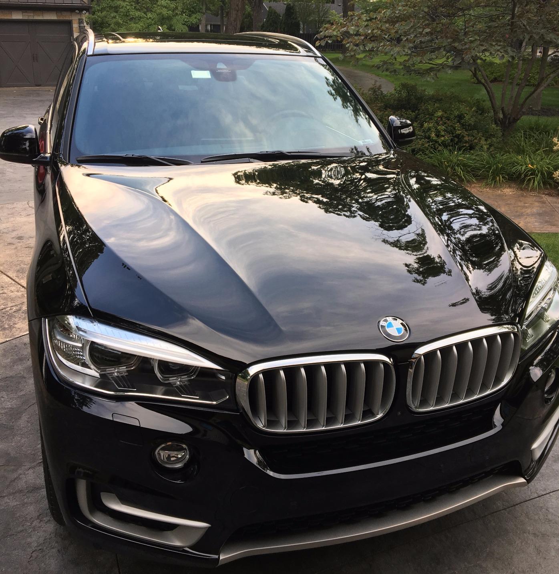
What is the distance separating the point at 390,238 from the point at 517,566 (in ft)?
4.42

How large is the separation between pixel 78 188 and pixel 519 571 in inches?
92.8

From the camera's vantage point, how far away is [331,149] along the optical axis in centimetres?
338

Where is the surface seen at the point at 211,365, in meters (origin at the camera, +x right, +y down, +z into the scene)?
(-0.20, 0.23, 1.79)

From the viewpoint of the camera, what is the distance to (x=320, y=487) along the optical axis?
1816mm

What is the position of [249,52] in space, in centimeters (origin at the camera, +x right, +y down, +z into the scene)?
(-19, -145, 385)

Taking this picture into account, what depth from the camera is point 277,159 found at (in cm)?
319

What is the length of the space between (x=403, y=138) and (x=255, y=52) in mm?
1073

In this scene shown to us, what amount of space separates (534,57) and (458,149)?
2.00 meters

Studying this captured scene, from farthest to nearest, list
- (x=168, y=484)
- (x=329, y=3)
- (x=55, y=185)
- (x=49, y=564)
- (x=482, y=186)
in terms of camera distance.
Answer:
(x=329, y=3)
(x=482, y=186)
(x=55, y=185)
(x=49, y=564)
(x=168, y=484)

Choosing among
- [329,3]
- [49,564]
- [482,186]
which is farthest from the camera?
[329,3]

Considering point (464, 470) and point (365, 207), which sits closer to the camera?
point (464, 470)

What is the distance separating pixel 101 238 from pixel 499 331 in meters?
1.43

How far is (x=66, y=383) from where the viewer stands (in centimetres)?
184

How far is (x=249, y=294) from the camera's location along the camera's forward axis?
6.59ft

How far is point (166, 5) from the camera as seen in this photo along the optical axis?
28641 mm

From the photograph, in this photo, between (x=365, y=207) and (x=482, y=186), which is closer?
(x=365, y=207)

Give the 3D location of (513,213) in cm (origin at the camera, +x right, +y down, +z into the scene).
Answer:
(262, -82, 694)

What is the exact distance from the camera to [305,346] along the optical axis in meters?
1.82

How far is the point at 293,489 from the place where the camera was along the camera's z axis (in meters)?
1.79

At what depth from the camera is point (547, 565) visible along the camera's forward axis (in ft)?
7.82

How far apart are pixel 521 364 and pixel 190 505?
1.18 m

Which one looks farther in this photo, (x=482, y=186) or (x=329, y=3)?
(x=329, y=3)
